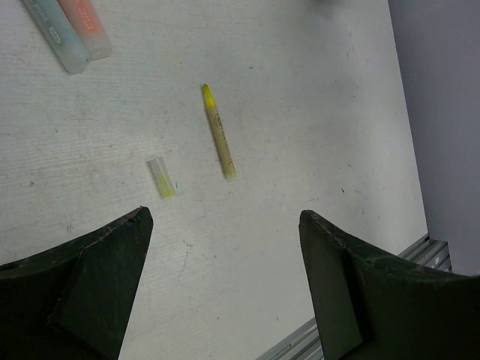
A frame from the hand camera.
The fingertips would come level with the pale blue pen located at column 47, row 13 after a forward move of 16.7 cm.
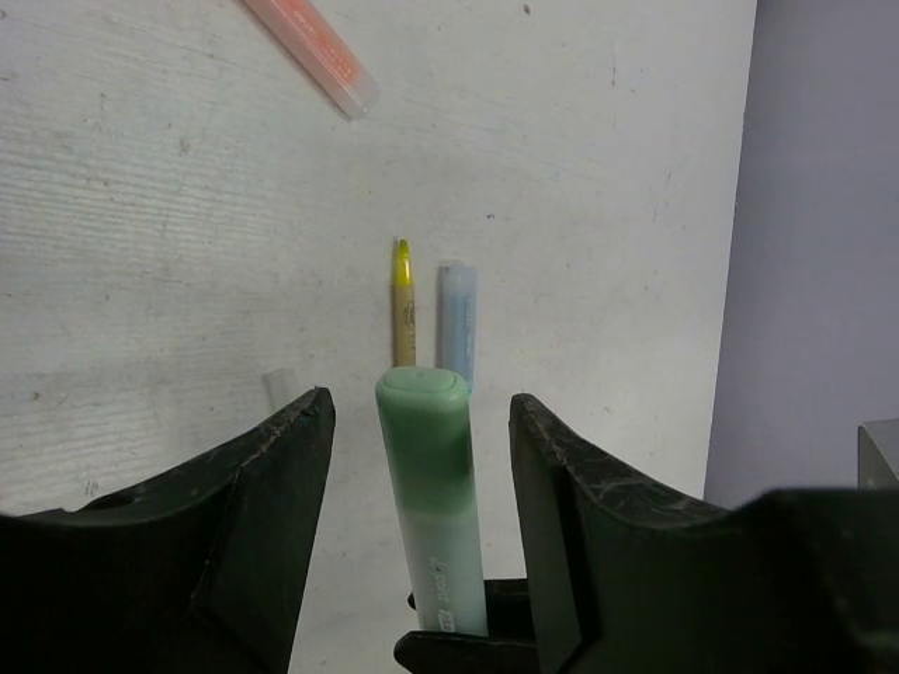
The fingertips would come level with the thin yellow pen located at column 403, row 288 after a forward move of 14.4 cm.
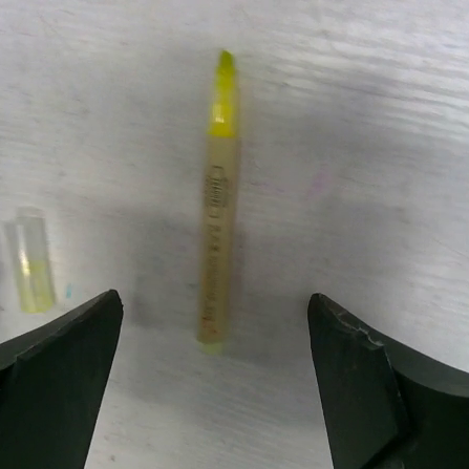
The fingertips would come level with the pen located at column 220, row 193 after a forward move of 2.1 cm.
